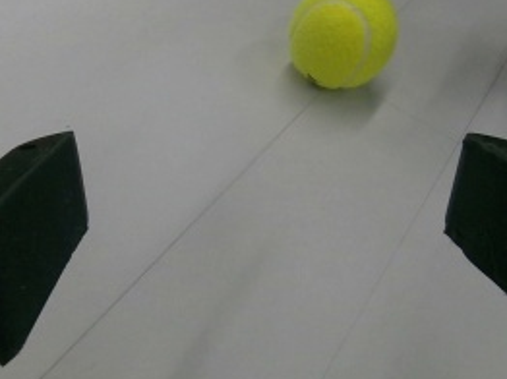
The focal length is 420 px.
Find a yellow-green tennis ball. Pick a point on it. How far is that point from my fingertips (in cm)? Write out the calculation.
Where the fingertips would meet: pixel (258, 171), depth ≈ 10.8 cm
Yellow-green tennis ball: pixel (343, 29), depth ≈ 23.7 cm
Ahead = object depth − fingertip depth = 23.7 − 10.8 = 12.9 cm
Right of the fingertips ≈ 5.4 cm
Down from the fingertips ≈ -8.6 cm
Distance = √(ahead² + right² + down²) = √(12.9² + 5.4² + (-8.6)²) = 16.4 cm
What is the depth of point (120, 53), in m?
0.280
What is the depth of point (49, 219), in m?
0.084
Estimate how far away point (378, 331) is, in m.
0.197
